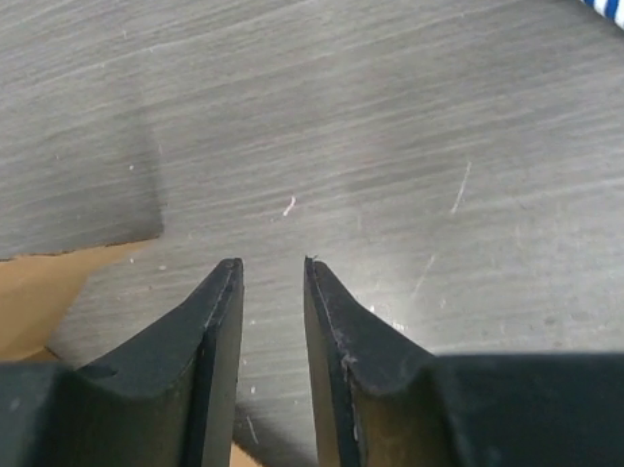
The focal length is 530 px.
Which is farther away in this picture, the surface at (576, 246) or the surface at (161, 216)?
the surface at (161, 216)
For the log: distance between the surface at (208, 100) and the surface at (42, 169), in cm?
about 12.3 cm
please estimate depth for the surface at (42, 169)
(in cm)
about 32.9 cm
I'd like the distance from the camera to the surface at (208, 100). (in cm)
about 30.1 cm
